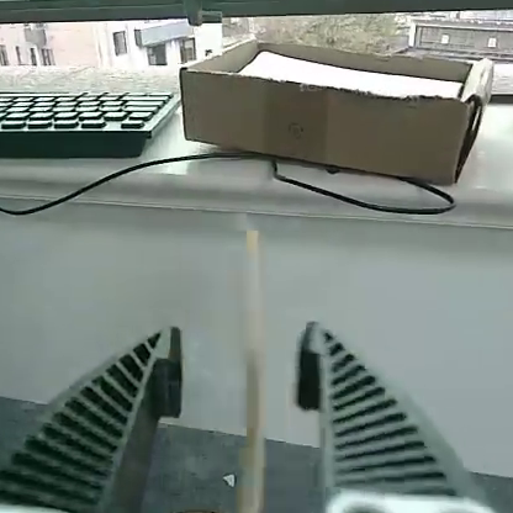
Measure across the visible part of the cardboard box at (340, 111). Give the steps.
Real size ≈ 18.9 cm
Endpoints: (182, 99), (479, 123)
Size in pixels = √((479 − 182)² + (123 − 99)²) = 298 px
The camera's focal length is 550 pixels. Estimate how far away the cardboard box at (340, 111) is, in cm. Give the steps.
Distance = focal length × real size / size in pixels = 550 × 18.9 / 298 = 34.9 cm
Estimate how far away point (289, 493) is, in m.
0.453
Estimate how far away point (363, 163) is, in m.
0.351
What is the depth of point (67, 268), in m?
0.476
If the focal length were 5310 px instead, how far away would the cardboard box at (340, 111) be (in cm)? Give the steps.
Distance = focal length × real size / size in pixels = 5310 × 18.9 / 298 = 336.8 cm
